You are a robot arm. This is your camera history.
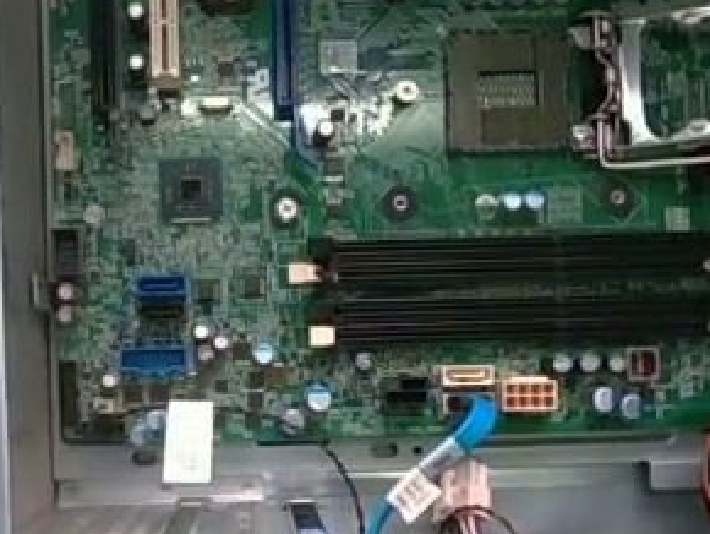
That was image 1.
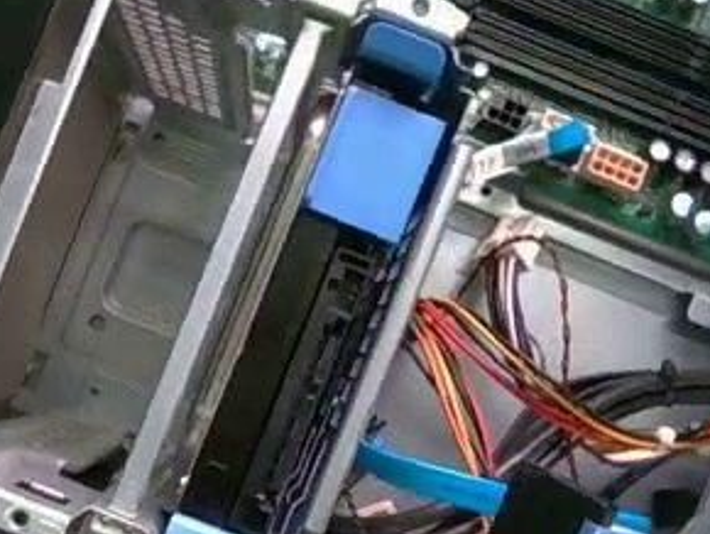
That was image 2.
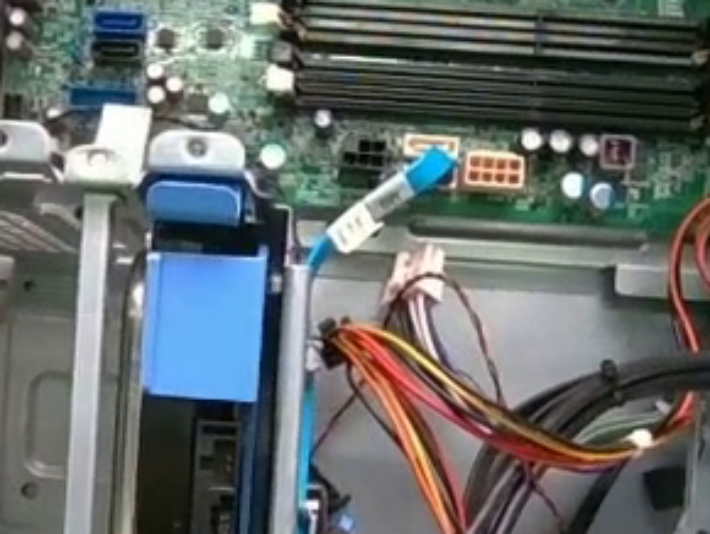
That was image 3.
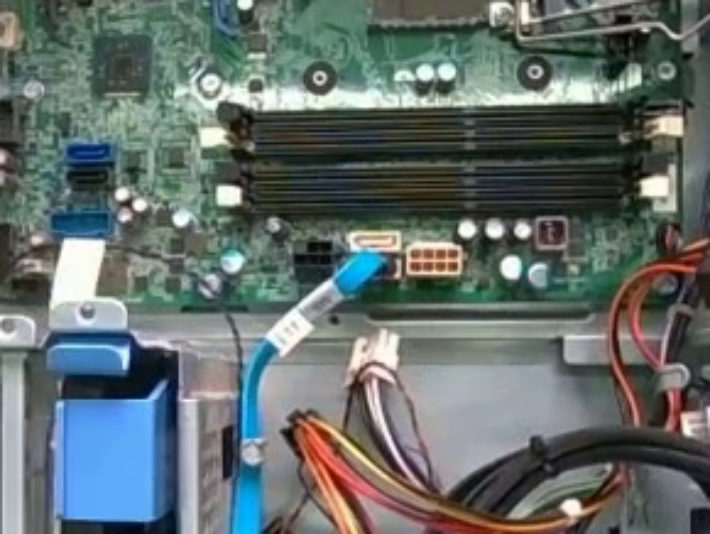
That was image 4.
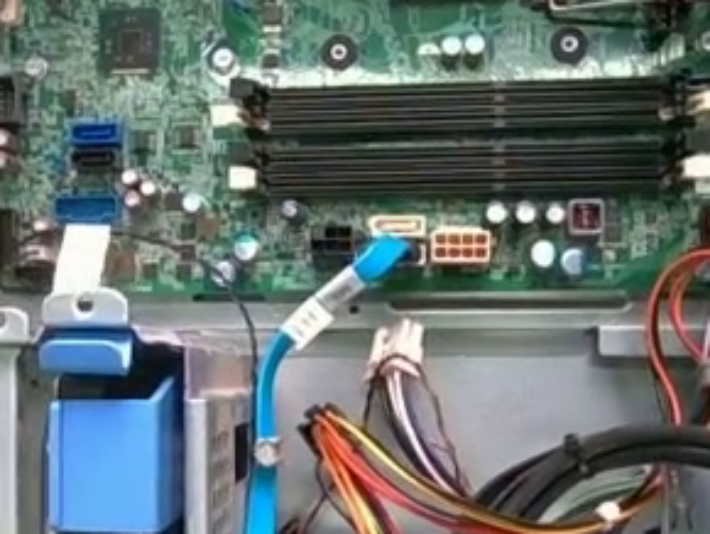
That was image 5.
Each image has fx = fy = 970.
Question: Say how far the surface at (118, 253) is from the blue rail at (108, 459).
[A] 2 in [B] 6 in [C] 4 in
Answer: [B]

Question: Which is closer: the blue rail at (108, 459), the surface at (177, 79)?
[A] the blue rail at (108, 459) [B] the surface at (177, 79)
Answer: [A]

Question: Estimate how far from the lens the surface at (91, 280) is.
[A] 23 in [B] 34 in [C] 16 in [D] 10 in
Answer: [D]

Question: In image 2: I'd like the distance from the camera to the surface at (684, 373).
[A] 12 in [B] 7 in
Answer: [A]

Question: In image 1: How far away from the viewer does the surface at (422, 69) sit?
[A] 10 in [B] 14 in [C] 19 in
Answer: [B]

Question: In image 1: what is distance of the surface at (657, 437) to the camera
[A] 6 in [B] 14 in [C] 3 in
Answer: [B]

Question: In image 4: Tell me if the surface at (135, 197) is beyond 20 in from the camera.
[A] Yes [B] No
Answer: [B]

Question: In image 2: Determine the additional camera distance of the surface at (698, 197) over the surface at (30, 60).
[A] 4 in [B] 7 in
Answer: [B]

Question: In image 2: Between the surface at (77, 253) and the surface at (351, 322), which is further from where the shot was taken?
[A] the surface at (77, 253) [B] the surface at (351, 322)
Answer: [A]

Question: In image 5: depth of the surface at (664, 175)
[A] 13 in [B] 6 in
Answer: [A]

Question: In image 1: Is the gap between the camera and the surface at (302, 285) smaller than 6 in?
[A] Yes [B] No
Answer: [B]

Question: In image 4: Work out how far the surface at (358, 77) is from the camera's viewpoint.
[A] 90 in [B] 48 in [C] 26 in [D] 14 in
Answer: [D]

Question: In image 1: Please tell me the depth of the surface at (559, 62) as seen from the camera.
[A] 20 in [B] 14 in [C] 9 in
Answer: [B]

